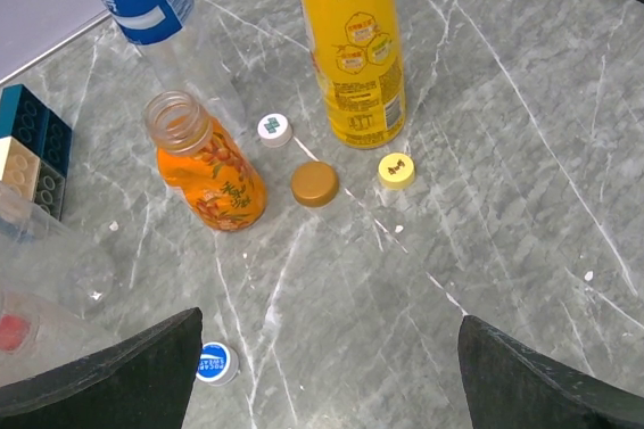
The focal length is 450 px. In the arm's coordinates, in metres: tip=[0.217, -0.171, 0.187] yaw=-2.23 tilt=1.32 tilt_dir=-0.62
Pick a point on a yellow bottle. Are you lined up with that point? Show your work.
Yellow bottle: at (353, 30)
Where the gripper would land if lowered straight down: (376, 401)
Offset right in the image ≈ -0.001 m
Offset up in the image ≈ 0.214 m
Image right, in the arm's axes = (cos(yaw), sin(yaw)) = (cos(-2.23), sin(-2.23)) = (-0.612, -0.790)
Image up, in the arm's axes = (-sin(yaw), cos(yaw)) = (0.790, -0.612)
Move = offset right * image right + offset up * image up = -0.001 * (-0.612, -0.790) + 0.214 * (0.790, -0.612) = (0.170, -0.130) m
Target = tip + move = (0.217, -0.171) + (0.170, -0.130) = (0.387, -0.301) m
Length of the move = sqrt(0.170^2 + (-0.130)^2) = 0.214 m
Lined up (within 0.02 m)? 0.214 >= 0.02, so no
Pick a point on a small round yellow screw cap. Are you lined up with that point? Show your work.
Small round yellow screw cap: at (396, 174)
Where the gripper would land if lowered straight down: (376, 401)
Offset right in the image ≈ 0.020 m
Offset up in the image ≈ 0.177 m
Image right, in the arm's axes = (cos(yaw), sin(yaw)) = (cos(-2.23), sin(-2.23)) = (-0.612, -0.790)
Image up, in the arm's axes = (-sin(yaw), cos(yaw)) = (0.790, -0.612)
Move = offset right * image right + offset up * image up = 0.020 * (-0.612, -0.790) + 0.177 * (0.790, -0.612) = (0.128, -0.124) m
Target = tip + move = (0.217, -0.171) + (0.128, -0.124) = (0.345, -0.295) m
Length of the move = sqrt(0.128^2 + (-0.124)^2) = 0.178 m
Lined up (within 0.02 m)? 0.178 >= 0.02, so no
